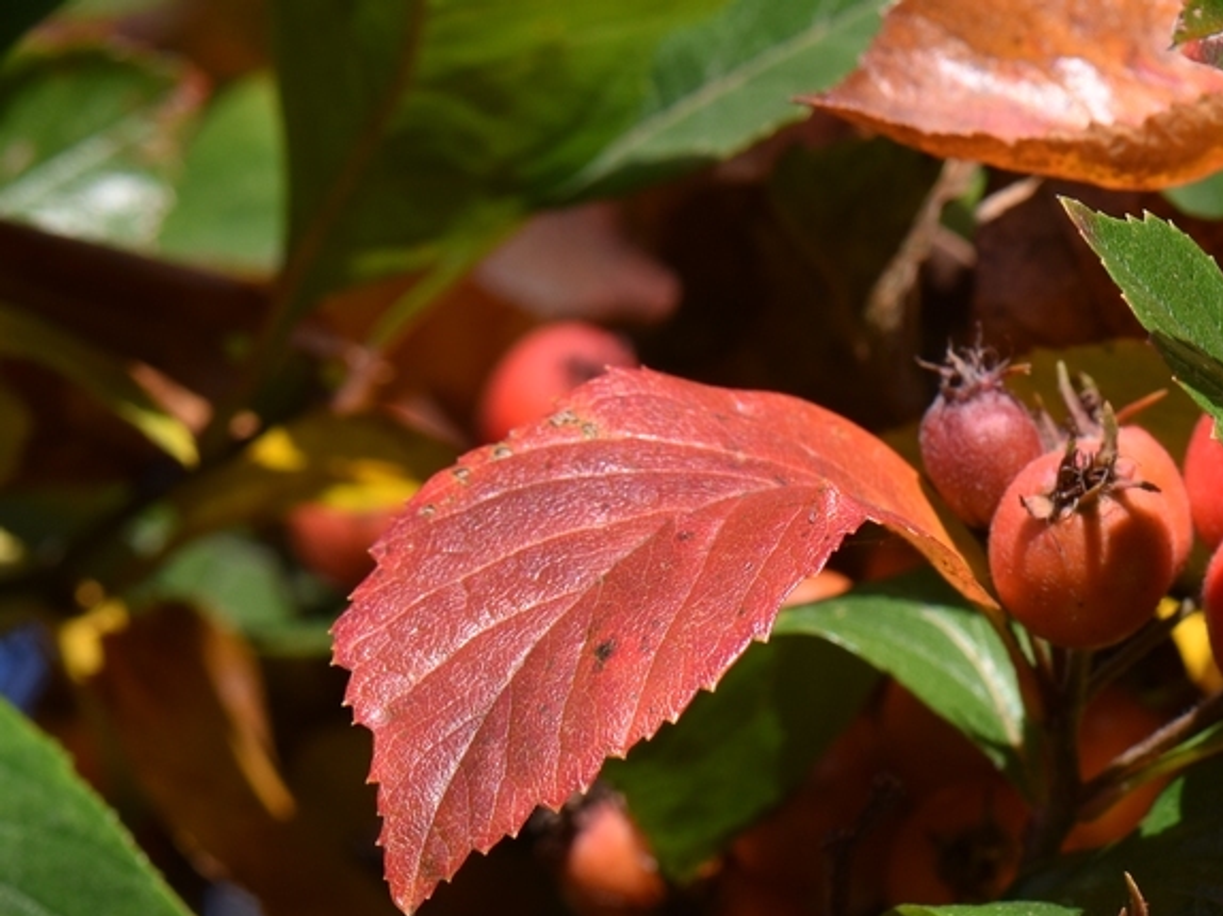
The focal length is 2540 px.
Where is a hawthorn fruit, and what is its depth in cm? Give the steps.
Pixel: (1091, 540)
Edges: (1034, 633), (1153, 437)
Size in the image = √((1153 − 1034)² + (633 − 437)²) = 229 px
True size ≈ 1.4 cm
Depth = focal length × true size / size in the image = 2540 × 1.4 / 229 = 15.5 cm
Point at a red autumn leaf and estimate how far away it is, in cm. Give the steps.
Pixel: (591, 595)
Edges: (373, 755), (846, 422)
Size in the image = √((846 − 373)² + (755 − 422)²) = 578 px
True size ≈ 3.5 cm
Depth = focal length × true size / size in the image = 2540 × 3.5 / 578 = 15.4 cm
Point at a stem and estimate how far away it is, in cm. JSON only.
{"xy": [1168, 750], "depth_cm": 17.0}
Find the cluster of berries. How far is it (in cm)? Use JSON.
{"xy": [1130, 529], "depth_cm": 15.4}
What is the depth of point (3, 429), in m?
0.248
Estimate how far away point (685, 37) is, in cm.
23.9
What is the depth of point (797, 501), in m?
0.153
